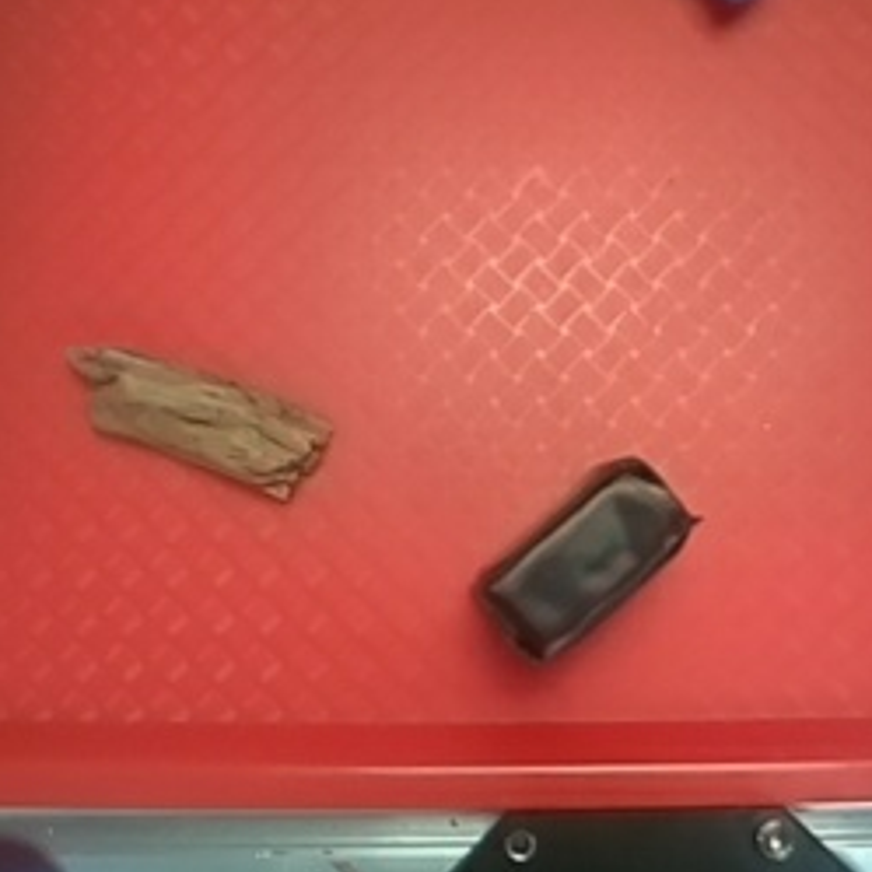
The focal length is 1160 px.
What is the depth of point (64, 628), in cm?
27.5
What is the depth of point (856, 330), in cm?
28.4
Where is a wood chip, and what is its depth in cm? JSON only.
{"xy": [218, 425], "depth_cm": 27.3}
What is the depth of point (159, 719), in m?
0.274
